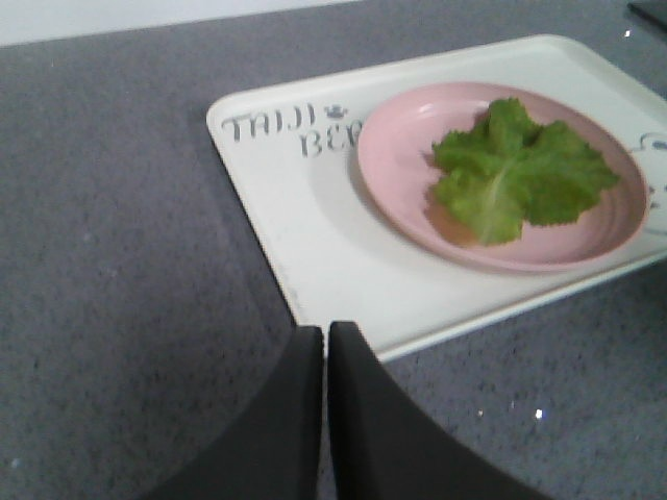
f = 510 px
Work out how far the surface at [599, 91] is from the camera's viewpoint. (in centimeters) roughly 48 centimeters
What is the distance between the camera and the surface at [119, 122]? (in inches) roughly 17 inches
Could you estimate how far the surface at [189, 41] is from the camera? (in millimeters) roughly 514 millimeters
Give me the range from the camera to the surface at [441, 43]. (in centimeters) roughly 54 centimeters
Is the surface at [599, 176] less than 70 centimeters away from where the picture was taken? yes
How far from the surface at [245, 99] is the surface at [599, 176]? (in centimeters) roughly 28 centimeters
